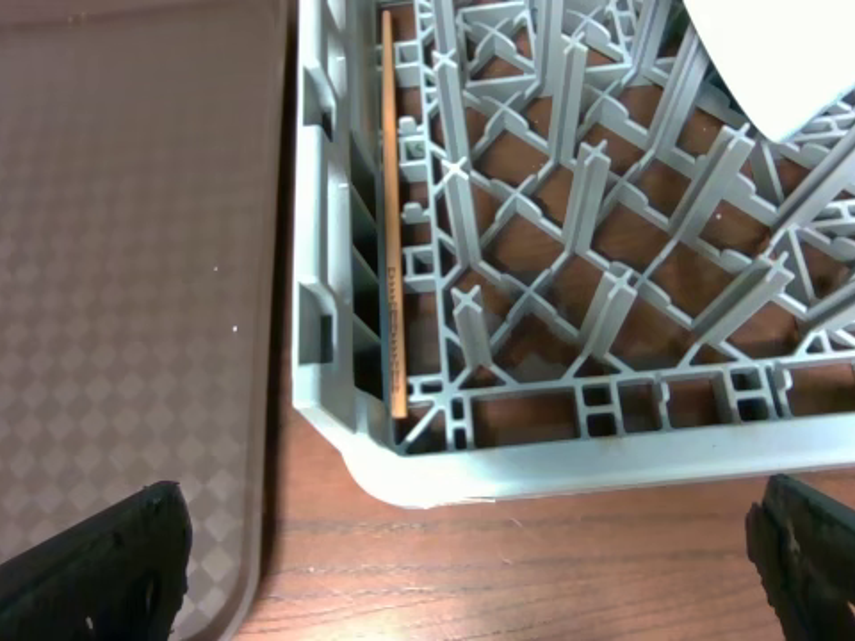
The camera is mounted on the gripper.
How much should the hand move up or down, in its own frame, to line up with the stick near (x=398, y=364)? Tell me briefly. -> Move the gripper 6.2 cm down.
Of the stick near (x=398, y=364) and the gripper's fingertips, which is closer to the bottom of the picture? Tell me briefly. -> The gripper's fingertips are closer to the bottom edge than the stick near (x=398, y=364).
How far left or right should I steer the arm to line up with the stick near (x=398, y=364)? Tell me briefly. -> Just about 3.1 cm left.
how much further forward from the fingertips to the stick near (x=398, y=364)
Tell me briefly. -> 16.8 cm or so.
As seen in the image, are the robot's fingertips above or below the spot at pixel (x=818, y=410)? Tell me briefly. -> In the image, the robot's fingertips are below the spot at pixel (x=818, y=410).
